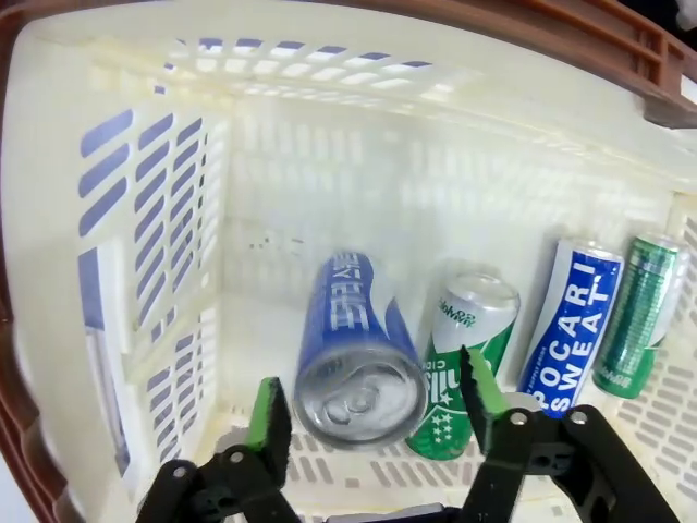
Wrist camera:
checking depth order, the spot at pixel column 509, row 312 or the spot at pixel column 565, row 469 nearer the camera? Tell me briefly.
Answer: The spot at pixel column 565, row 469, by the look of it.
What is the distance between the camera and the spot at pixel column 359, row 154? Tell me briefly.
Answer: Roughly 24.6 cm from the viewpoint.
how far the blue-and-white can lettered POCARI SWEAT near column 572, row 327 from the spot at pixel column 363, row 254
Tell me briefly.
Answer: About 17.2 cm, straight-line.
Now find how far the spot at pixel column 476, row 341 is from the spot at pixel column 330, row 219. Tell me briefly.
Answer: I get 12.8 cm.
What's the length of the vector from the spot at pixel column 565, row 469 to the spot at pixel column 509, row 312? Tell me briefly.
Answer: They're about 16.7 cm apart.
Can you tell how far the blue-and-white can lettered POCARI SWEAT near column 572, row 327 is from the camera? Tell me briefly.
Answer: The depth is 26.7 cm.
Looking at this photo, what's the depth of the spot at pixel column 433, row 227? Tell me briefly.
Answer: Roughly 26.5 cm from the viewpoint.
